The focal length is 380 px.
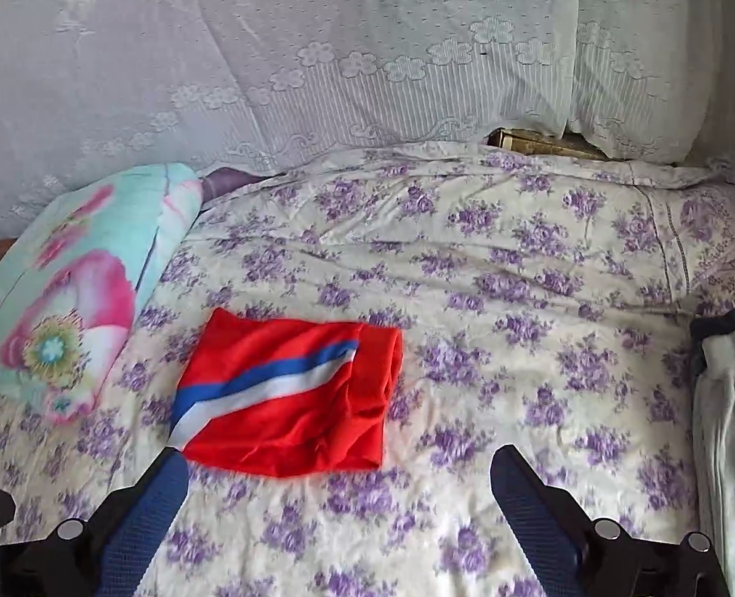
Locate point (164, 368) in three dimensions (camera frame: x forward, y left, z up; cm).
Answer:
(41.6, 25.0, -8.2)

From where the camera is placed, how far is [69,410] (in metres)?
0.353

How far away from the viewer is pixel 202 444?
0.314m

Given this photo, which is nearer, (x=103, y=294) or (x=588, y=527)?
(x=588, y=527)

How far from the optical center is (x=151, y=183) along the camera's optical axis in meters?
0.518

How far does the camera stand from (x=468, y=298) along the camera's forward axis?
0.418 m

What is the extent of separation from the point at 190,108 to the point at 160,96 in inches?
2.24

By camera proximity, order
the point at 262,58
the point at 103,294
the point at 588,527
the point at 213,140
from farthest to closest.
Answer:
the point at 213,140
the point at 262,58
the point at 103,294
the point at 588,527

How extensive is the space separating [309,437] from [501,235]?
1.026 ft

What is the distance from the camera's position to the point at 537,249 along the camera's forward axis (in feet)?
1.396

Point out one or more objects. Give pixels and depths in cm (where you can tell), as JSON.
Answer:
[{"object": "pants", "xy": [287, 396], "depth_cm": 34.2}, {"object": "lace curtain", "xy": [277, 36]}]

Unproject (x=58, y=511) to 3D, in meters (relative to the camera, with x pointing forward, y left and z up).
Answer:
(0.271, 0.351, -0.231)

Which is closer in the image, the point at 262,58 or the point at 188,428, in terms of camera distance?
the point at 188,428

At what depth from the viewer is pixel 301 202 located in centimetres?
53.7

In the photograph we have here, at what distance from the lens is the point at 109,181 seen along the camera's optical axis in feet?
1.736

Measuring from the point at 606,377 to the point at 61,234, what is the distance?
782mm

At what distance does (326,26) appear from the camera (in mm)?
399

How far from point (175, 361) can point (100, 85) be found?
0.482m
